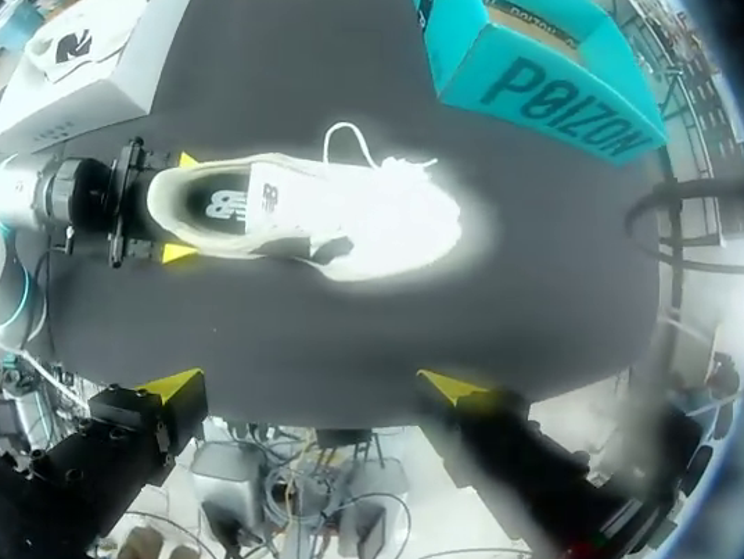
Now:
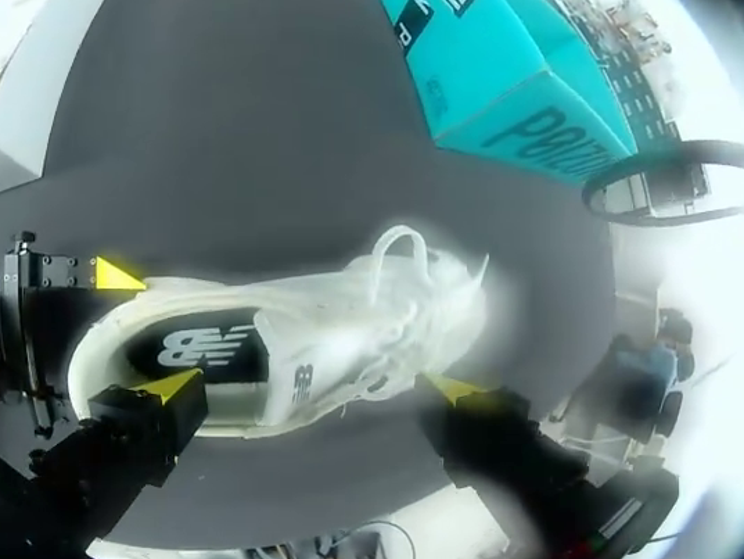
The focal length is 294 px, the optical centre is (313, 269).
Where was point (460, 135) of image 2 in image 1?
[456, 91]
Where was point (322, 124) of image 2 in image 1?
[344, 85]
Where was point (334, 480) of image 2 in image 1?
[318, 360]
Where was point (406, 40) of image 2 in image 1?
[423, 24]
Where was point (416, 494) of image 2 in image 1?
[396, 413]
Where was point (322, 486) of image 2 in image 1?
[307, 362]
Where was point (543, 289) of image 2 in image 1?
[557, 246]
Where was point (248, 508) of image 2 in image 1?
[243, 368]
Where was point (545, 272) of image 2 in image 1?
[559, 230]
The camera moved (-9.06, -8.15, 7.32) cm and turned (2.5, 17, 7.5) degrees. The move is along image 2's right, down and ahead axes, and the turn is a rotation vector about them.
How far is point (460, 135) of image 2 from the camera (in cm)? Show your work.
In image 1: (456, 91)
Lens distortion: too large to triangulate
Estimated depth ≈ 24.2 cm
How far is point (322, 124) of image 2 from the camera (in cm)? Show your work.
In image 1: (344, 85)
Lens distortion: too large to triangulate
Estimated depth ≈ 23.7 cm
